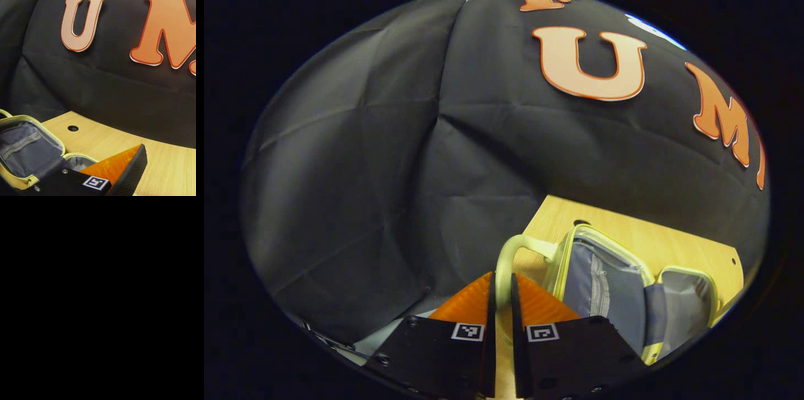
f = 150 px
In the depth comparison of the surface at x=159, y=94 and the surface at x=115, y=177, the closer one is the surface at x=115, y=177.
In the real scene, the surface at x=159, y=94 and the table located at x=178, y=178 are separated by 36.5 cm, point to point.
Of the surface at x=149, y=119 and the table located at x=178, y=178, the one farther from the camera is the surface at x=149, y=119.
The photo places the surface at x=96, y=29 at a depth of 59.9 cm.
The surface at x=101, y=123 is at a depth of 78.4 cm.
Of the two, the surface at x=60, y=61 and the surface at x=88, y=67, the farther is the surface at x=60, y=61.
